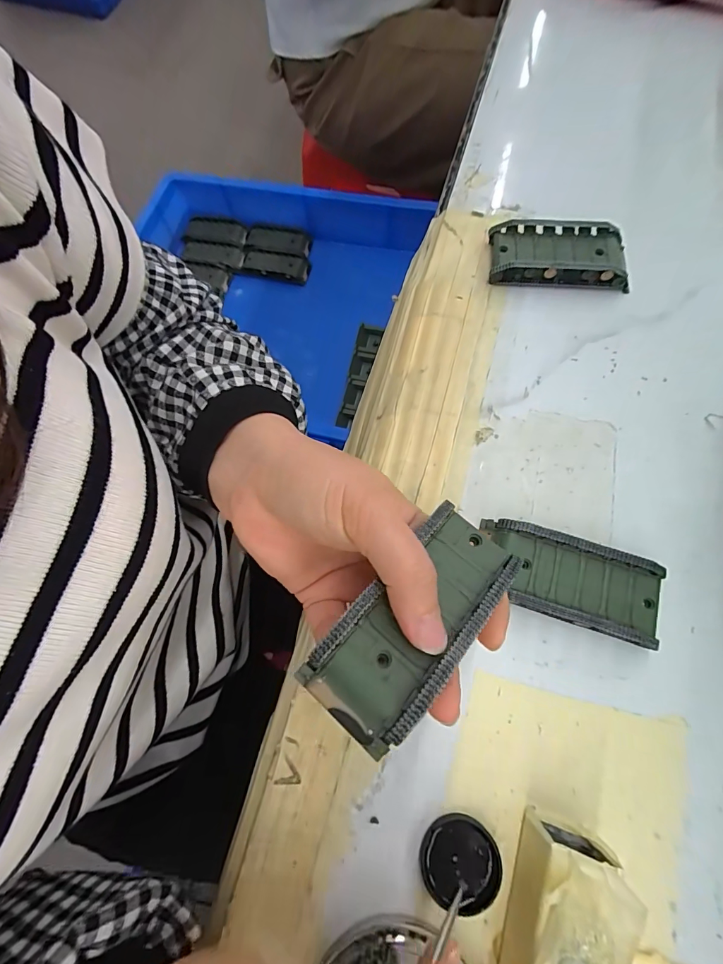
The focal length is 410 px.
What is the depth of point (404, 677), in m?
0.158
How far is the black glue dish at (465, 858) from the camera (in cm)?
19.2
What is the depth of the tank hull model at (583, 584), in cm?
22.4
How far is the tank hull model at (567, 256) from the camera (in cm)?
29.1
